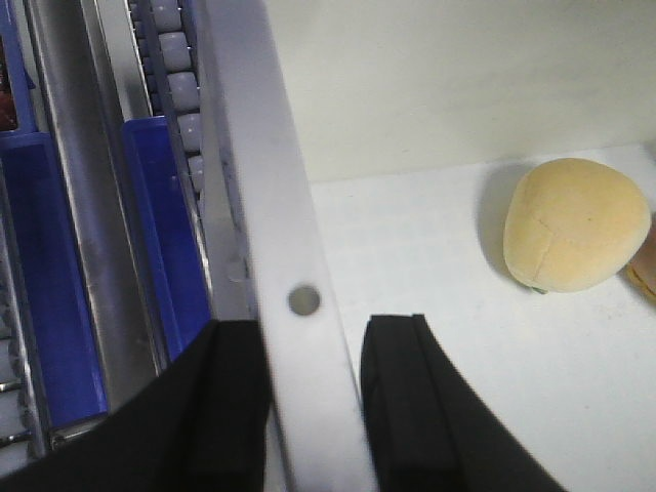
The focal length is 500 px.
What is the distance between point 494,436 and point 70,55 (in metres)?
0.412

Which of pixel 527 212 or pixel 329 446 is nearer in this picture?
pixel 329 446

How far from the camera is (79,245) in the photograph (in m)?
0.338

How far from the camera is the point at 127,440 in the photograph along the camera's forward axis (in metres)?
0.070

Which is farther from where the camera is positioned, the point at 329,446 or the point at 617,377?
the point at 617,377

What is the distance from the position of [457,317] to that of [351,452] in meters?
0.269

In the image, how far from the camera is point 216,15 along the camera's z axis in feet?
0.338

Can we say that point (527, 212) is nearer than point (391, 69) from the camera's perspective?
No

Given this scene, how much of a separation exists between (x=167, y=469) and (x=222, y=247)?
0.189 meters

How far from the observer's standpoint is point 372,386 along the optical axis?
0.298 ft

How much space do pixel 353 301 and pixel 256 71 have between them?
0.777ft

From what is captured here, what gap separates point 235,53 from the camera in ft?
0.331

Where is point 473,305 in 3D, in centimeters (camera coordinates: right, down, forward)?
(10.3, 5.4, 33.3)

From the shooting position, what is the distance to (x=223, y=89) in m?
0.098

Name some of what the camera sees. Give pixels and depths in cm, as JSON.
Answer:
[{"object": "cream-yellow ball", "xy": [574, 223], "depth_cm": 29.4}]

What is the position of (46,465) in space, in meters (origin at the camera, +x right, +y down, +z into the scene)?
(-0.034, 0.031, 0.065)

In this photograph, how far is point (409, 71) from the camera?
234 mm

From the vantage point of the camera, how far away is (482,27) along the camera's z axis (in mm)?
216
